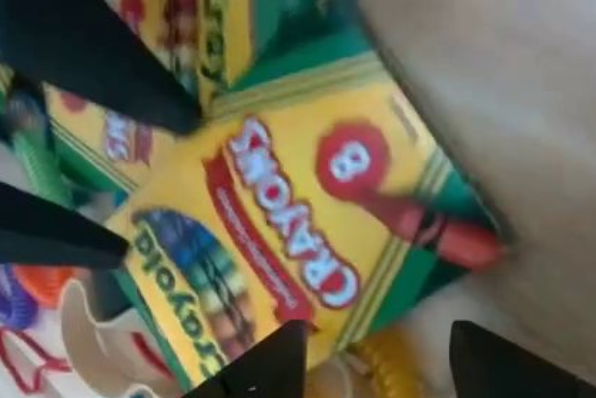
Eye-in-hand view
- How much reach is still needed along the approach axis to get level with the purple coil at <10, 307> in centimeters? A rough figure will do. Don't use digits.
- Thirteen centimetres.
- Left/right offset of the purple coil at <10, 307> with respect to the end effector in centimeters? A rough figure will do. Don't use digits.
- Left: nineteen centimetres.
- How far are the fingers' ends from the orange coil at <42, 278> in centimeters? A rough figure will do. Don't use digits.
- Eighteen centimetres.
